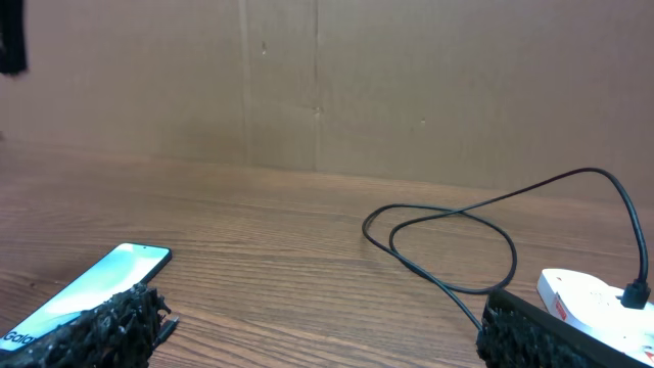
How far should you strafe to line up with the phone near (128, 267) in m?
left by 0.227

How far am I from the plug near (637, 290), measured at the fingertips in m? Digits only.
0.332

Robot, how far forward along the gripper's pointing direction is the phone near (128, 267) from your fingertips in m? Digits only.
0.231

